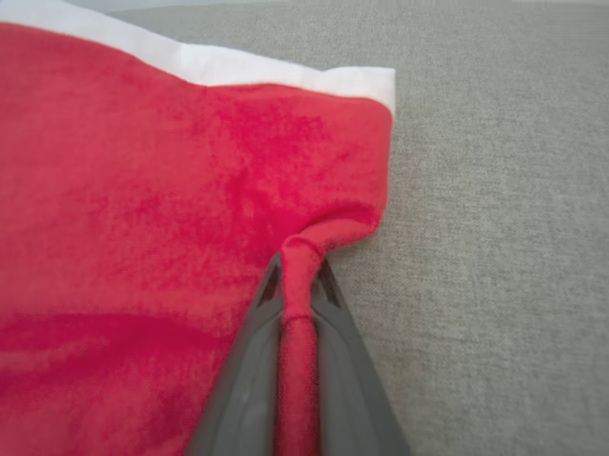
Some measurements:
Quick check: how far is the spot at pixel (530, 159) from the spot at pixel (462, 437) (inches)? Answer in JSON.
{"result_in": 4.1}
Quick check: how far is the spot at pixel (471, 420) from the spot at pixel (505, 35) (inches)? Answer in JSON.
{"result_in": 8.1}
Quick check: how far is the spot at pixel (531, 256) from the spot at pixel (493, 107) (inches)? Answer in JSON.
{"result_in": 3.0}
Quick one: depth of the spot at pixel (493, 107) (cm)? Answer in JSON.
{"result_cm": 14.1}
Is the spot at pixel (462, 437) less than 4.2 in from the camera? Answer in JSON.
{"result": true}
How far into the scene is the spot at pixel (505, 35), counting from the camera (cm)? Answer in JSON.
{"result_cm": 18.0}
